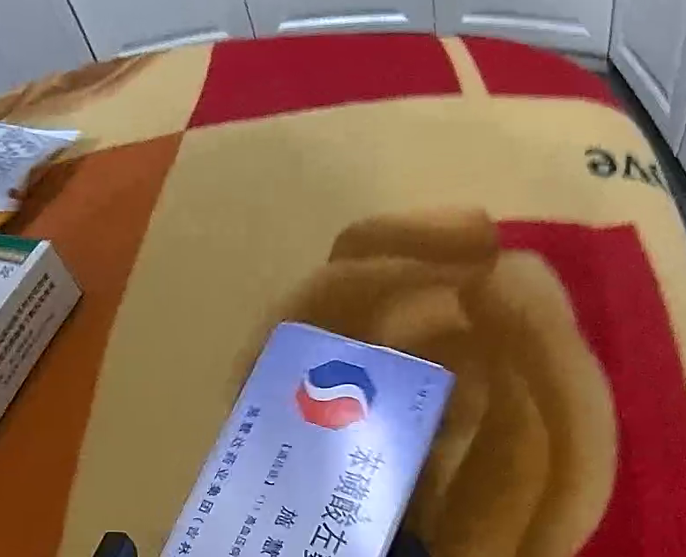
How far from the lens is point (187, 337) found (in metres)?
0.161

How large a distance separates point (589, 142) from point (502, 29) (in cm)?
125.6

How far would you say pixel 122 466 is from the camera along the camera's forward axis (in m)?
0.133

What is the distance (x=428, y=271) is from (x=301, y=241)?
44 millimetres

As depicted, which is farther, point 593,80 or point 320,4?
point 320,4

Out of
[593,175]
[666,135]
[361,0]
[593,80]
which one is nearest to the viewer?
[593,175]

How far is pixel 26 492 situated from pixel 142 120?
193 mm

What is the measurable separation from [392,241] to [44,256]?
0.373ft

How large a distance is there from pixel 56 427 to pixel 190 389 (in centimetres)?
4.5

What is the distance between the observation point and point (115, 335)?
0.165 metres

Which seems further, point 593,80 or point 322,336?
point 593,80

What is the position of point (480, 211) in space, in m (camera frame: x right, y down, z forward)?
(0.048, -0.025, 0.186)

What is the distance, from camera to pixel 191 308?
169 millimetres

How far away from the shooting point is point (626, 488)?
118 mm

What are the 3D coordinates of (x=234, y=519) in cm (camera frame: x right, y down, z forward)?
(-2.2, 4.9, 10.1)

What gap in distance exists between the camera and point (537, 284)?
163mm

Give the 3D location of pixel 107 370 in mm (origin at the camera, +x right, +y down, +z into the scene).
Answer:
(-73, 27, 156)

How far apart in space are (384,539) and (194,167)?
0.172 meters

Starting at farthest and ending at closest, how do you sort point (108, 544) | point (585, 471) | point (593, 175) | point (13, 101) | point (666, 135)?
1. point (666, 135)
2. point (13, 101)
3. point (593, 175)
4. point (585, 471)
5. point (108, 544)

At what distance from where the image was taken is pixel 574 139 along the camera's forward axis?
0.213 meters

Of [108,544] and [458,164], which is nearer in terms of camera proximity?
[108,544]

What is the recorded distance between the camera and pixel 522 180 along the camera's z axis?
196mm

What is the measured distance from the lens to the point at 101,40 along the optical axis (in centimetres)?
133.2
